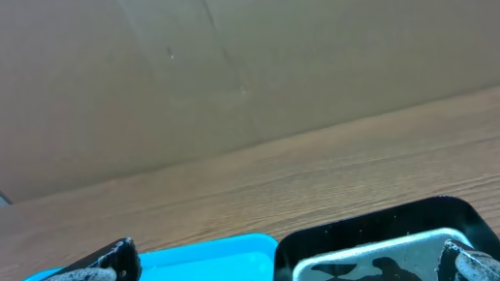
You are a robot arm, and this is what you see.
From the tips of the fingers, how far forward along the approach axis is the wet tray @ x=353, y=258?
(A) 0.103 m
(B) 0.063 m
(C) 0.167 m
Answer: C
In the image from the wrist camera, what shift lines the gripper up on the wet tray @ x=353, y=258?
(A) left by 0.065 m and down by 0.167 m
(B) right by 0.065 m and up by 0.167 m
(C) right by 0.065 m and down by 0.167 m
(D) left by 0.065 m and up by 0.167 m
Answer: C
